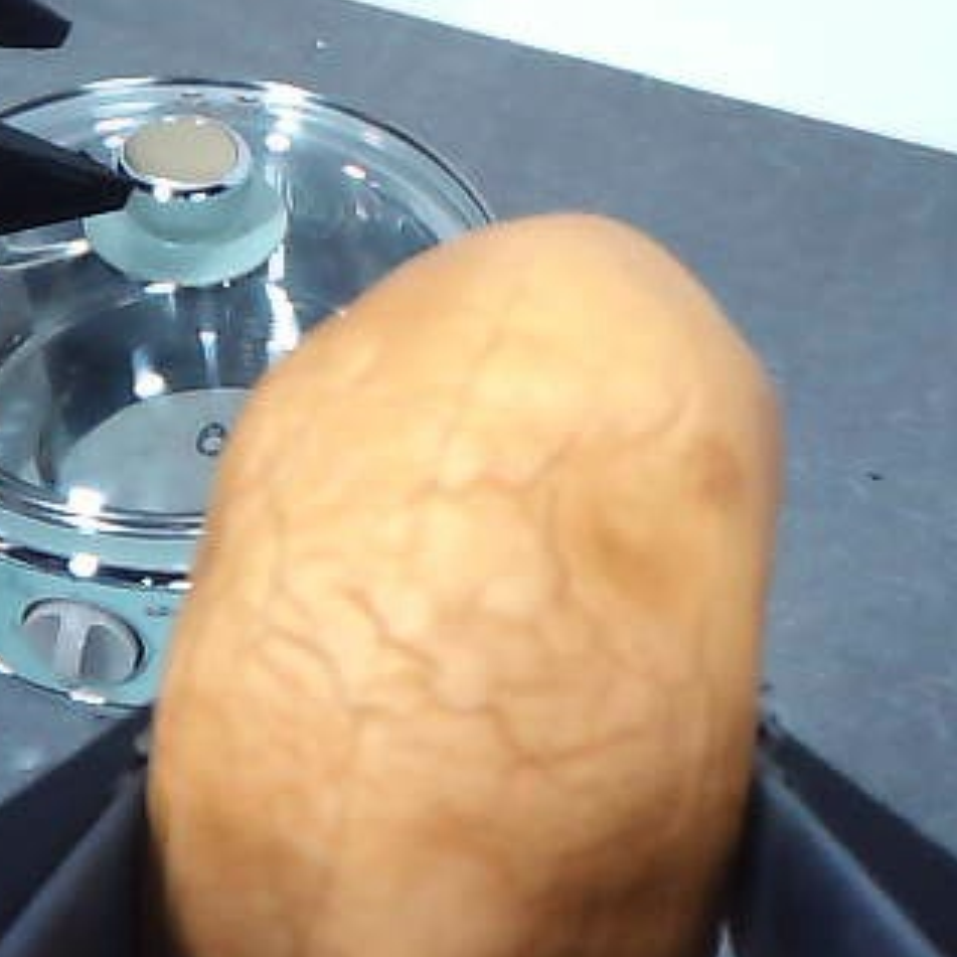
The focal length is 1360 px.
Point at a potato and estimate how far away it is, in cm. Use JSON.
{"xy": [454, 753], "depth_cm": 9.3}
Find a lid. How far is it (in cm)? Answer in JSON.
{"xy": [70, 366], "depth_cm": 59.7}
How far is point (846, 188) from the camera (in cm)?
79.6
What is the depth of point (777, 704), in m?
0.560
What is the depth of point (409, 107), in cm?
80.9
